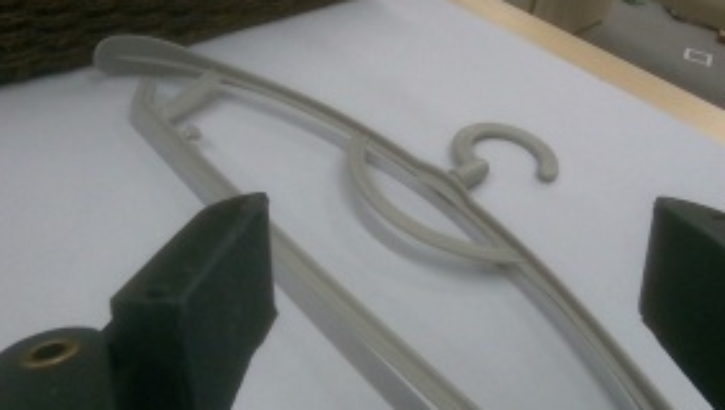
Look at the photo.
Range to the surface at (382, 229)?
Somewhere near 280 mm.
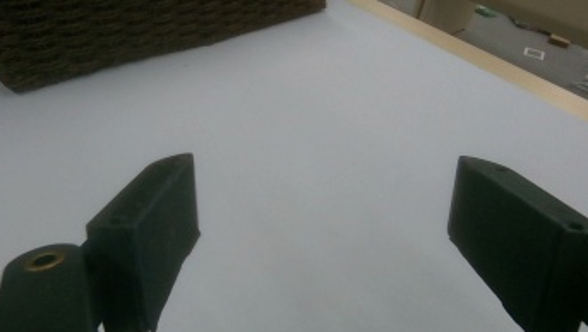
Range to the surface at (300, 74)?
Somewhere near 378 mm.
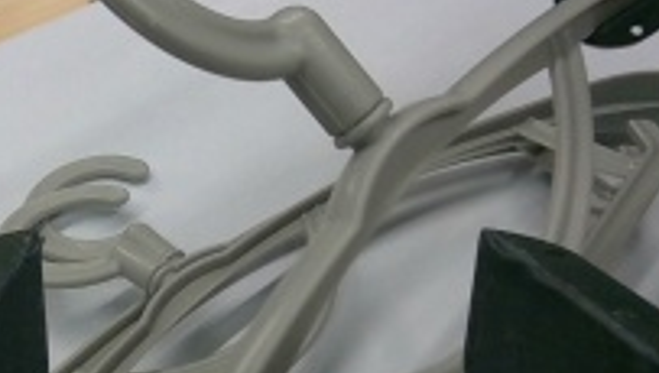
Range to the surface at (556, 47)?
Somewhere near 178 mm.
